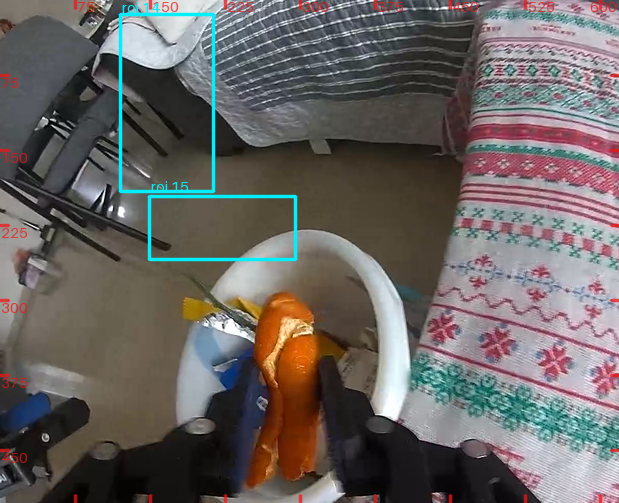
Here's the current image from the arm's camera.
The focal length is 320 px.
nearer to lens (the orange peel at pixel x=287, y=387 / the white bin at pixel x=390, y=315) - the orange peel
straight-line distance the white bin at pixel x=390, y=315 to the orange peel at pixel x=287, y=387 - 6.5 cm
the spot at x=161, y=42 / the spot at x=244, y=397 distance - 75.5 cm
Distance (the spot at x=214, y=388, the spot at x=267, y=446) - 16.5 cm
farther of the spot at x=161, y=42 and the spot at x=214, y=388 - the spot at x=161, y=42
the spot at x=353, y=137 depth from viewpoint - 57.9 cm
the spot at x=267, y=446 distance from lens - 9.7 cm
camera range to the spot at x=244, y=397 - 8.6 cm
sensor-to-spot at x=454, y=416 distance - 11.2 cm
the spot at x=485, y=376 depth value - 11.3 cm
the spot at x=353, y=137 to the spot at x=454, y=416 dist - 54.7 cm
